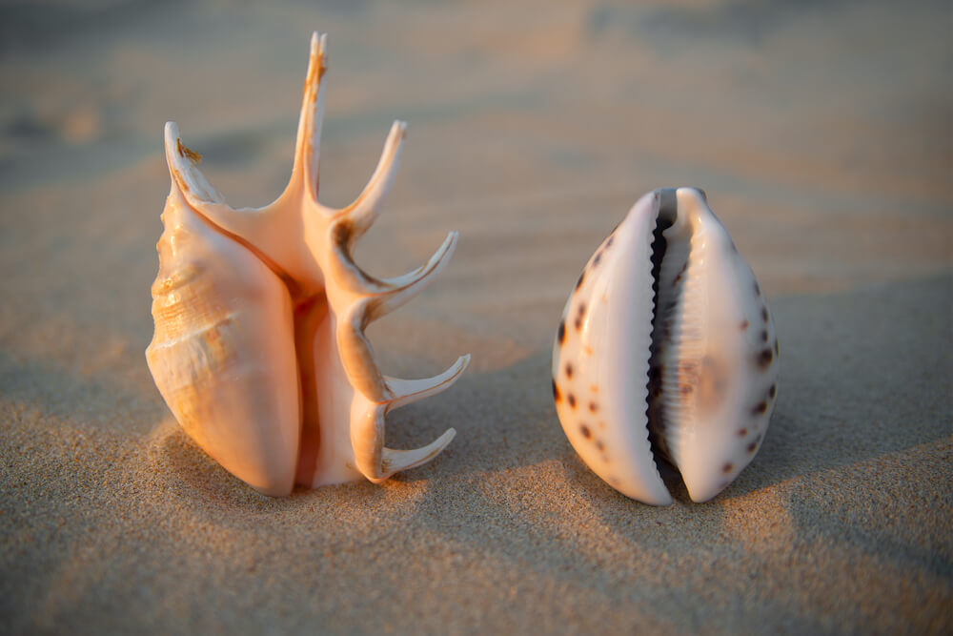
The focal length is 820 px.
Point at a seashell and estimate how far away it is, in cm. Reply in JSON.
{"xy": [283, 323], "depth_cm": 22.4}
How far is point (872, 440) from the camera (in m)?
0.251
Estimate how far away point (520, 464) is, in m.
0.247
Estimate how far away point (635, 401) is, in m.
0.213
